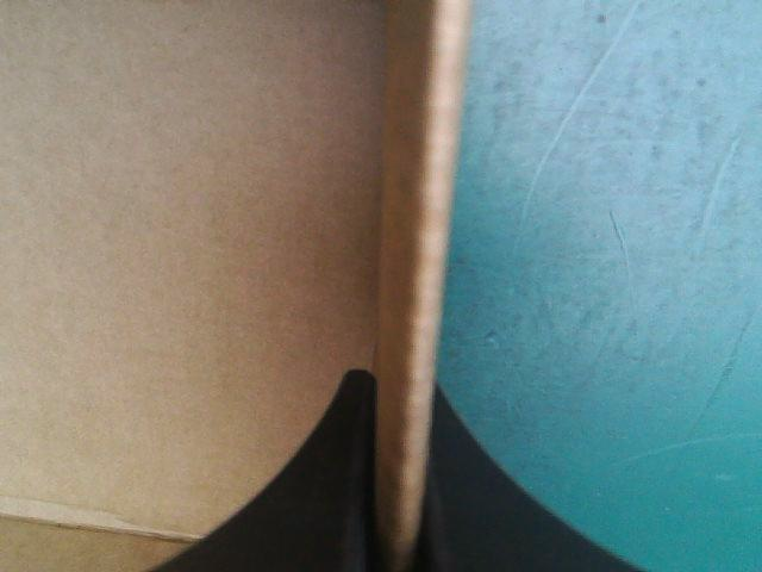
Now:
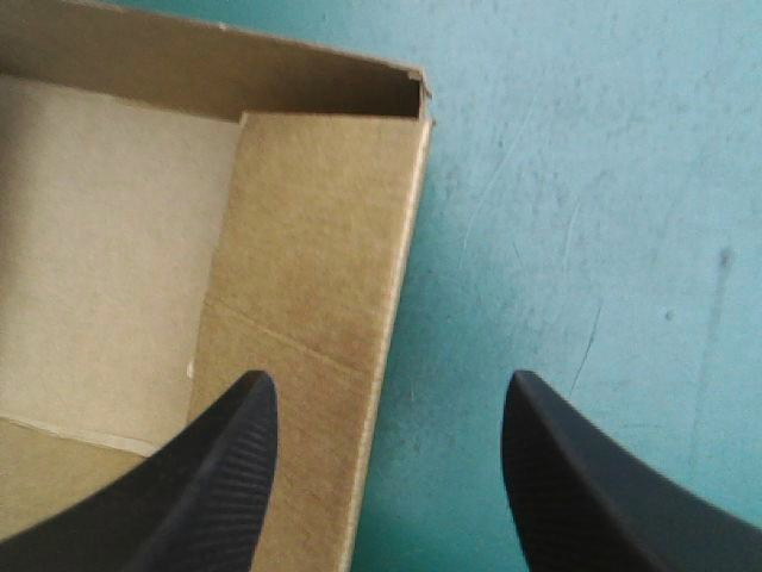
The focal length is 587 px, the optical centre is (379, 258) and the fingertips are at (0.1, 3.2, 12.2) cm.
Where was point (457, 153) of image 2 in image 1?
[519, 36]
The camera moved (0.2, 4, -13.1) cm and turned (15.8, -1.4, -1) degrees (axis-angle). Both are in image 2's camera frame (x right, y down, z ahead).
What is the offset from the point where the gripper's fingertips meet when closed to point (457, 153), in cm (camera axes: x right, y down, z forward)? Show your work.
Same point in image 1: (519, 36)
Lens distortion: small
Without the rotation = (519, 36) rotated by (-15.8, 1.4, 1) degrees = (528, 209)
Shift in x = 528 - 457 = 71 px
Pixels from centre = 528 - 379 = 149 px
Depth = (focal length * move right - pixels from centre * move ahead) / shift = (587 * 0.2 - 149 * (-13.1)) / 71 = (117.4 - (-1951.9)) / 71 = 2069.3 / 71 = 29.1 cm
Right of the camera = (x - centre x) * depth / focal length = (457 - 379) * 29.1 / 587 = 3.9 cm
Down from the camera = (y - centre y) * depth / focal length = (153 - 258) * 29.1 / 587 = -5.2 cm
From the fingertips = (right, down, depth) - fingertips = (3.9, -5.2, 29.1) - (0.1, 3.2, 12.2) = (3.8, -8.4, 16.9) cm
Is that point where the fingertips would close? no
